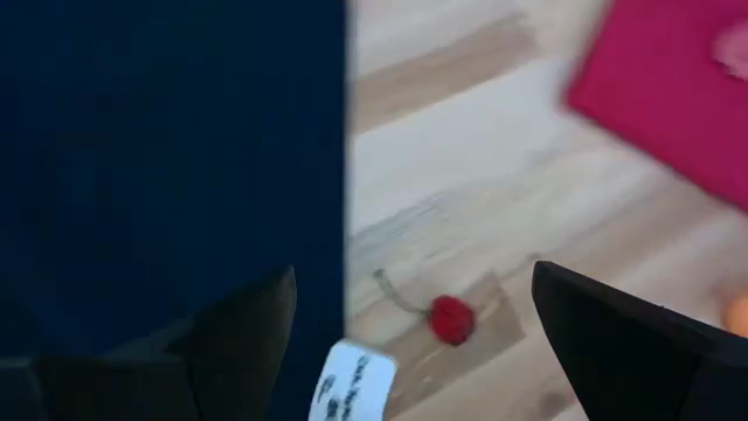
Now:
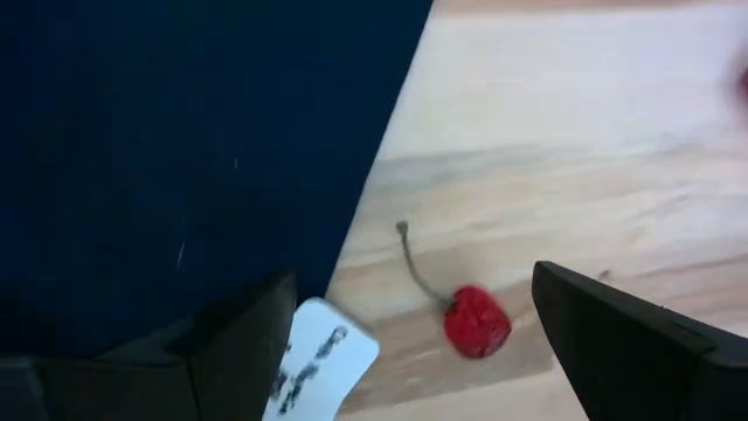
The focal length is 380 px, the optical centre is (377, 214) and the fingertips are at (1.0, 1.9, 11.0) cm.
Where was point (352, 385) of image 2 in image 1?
[386, 396]
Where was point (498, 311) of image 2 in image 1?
[463, 305]
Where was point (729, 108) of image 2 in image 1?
[563, 116]
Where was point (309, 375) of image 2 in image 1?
[352, 398]
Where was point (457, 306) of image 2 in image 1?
[435, 312]
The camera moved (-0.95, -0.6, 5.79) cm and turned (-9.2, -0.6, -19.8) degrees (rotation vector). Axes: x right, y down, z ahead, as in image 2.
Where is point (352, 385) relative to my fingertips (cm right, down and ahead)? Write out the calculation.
Match in image 1: (386, 396)
Lens distortion: small
With the camera's turn undone = (386, 396) rotated by (9.2, 0.6, 19.8) degrees = (341, 320)
Parallax in y = 320 - 385 = -65 px
Pixels from centre = 320 - 214 = 106 px
Depth = (focal length · move down - pixels from centre · move ahead) / parallax = (380 · (-0.6) - 106 · 5.79) / (-65) = (-228 - 613.74) / (-65) = -841.74 / (-65) = 12.9 cm
Right of the camera = (x - centre x) · depth / focal length = (352 - 377) · 12.9 / 380 = -0.8 cm
Down from the camera = (y - centre y) · depth / focal length = (385 - 214) · 12.9 / 380 = 5.8 cm
From the fingertips = (right, down, depth) - fingertips = (-0.8, 5.8, 12.9) - (1.0, 1.9, 11.0) = (-1.8, 3.9, 1.9) cm
Is that point where the fingertips would close? no
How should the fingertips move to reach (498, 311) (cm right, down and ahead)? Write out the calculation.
Match in image 1: (463, 305)
Lens distortion: small
With the camera's turn undone = (463, 305) rotated by (9.2, 0.6, 19.8) degrees = (440, 267)
Parallax in x = 440 - 498 = -58 px
Pixels from centre = 440 - 377 = 63 px
Depth = (focal length · move right - pixels from centre · move ahead) / parallax = (380 · (-0.95) - 63 · 5.79) / (-58) = (-361 - 364.77) / (-58) = -725.77 / (-58) = 12.5 cm
Right of the camera = (x - centre x) · depth / focal length = (498 - 377) · 12.5 / 380 = 4.0 cm
Down from the camera = (y - centre y) · depth / focal length = (311 - 214) · 12.5 / 380 = 3.2 cm
From the fingertips = (right, down, depth) - fingertips = (4.0, 3.2, 12.5) - (1.0, 1.9, 11.0) = (3.0, 1.3, 1.5) cm
Is that point where the fingertips would close? maybe
